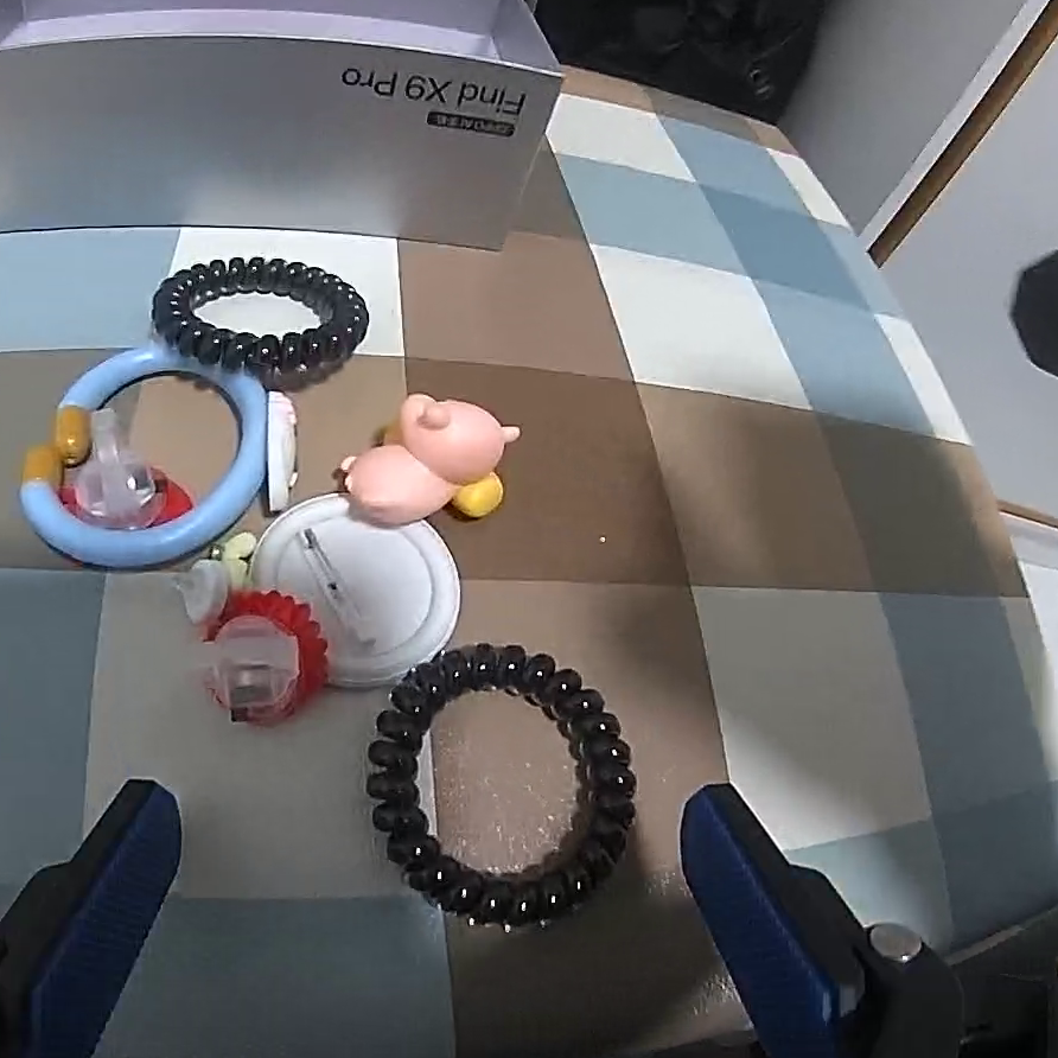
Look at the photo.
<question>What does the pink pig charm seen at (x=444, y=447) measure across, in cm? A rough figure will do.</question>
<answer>I'd put it at 2 centimetres.</answer>
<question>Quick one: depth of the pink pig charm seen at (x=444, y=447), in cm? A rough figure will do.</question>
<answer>It's roughly 14 centimetres from the lens.</answer>
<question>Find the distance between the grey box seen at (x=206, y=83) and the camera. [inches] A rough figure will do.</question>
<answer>Looks like 6 inches.</answer>
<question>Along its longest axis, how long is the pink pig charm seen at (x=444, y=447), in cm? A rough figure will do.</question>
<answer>My estimate is 3 centimetres.</answer>
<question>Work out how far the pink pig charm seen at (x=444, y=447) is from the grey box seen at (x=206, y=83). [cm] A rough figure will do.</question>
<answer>About 12 centimetres, straight-line.</answer>
